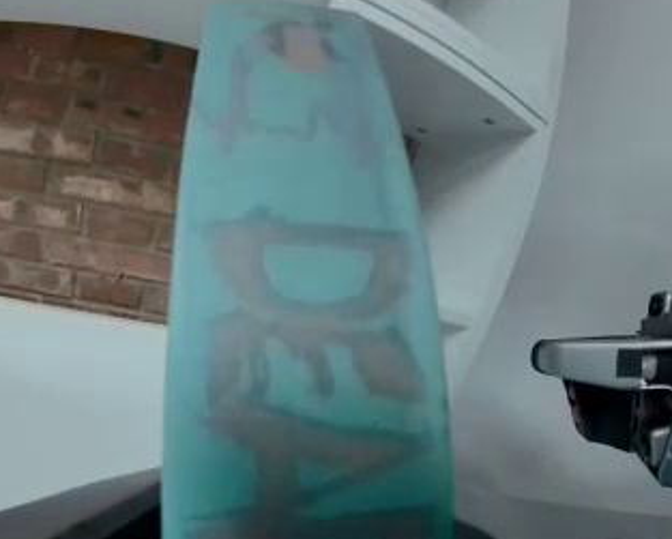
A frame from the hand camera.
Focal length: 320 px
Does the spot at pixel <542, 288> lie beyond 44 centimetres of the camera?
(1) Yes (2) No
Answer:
(1) Yes
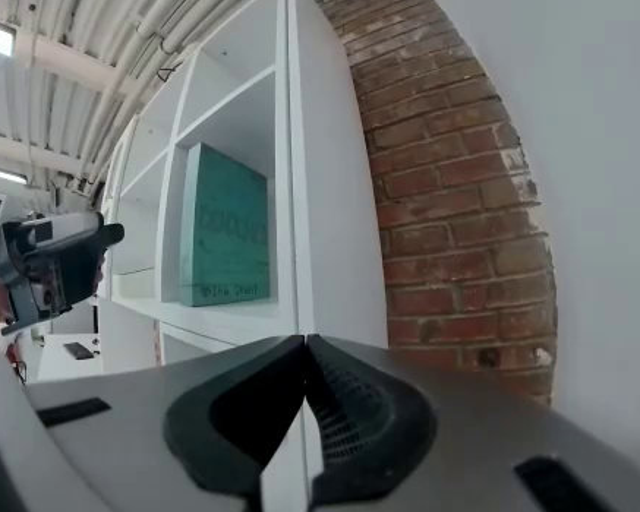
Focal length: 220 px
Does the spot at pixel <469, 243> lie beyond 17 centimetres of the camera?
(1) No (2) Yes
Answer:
(2) Yes
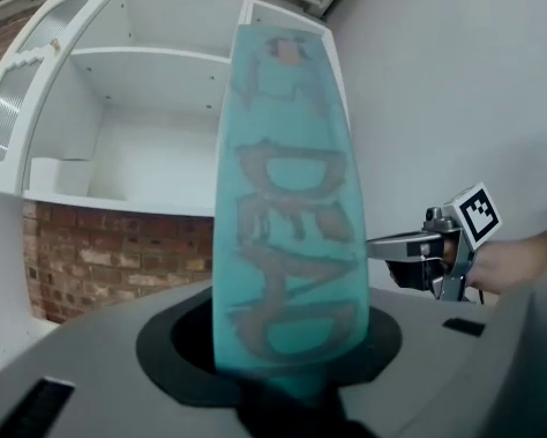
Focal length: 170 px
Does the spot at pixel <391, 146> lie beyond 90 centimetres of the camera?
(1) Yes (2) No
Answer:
(2) No
